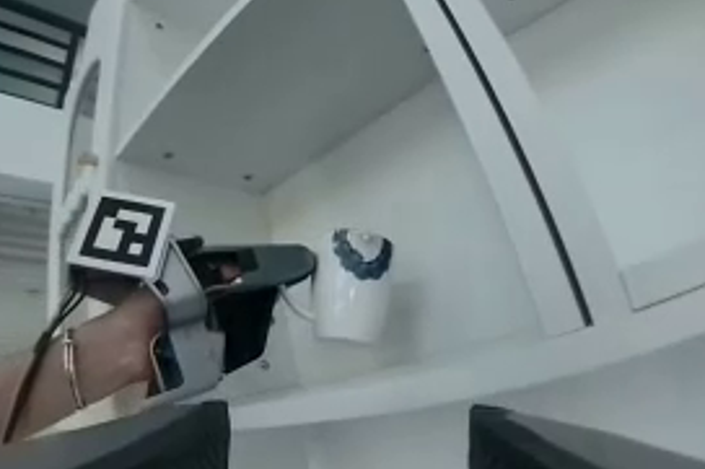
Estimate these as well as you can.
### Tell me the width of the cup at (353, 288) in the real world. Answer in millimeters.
67 millimeters wide.

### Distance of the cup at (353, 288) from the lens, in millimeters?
It's about 323 millimeters away.

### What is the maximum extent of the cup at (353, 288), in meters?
About 0.095 meters.

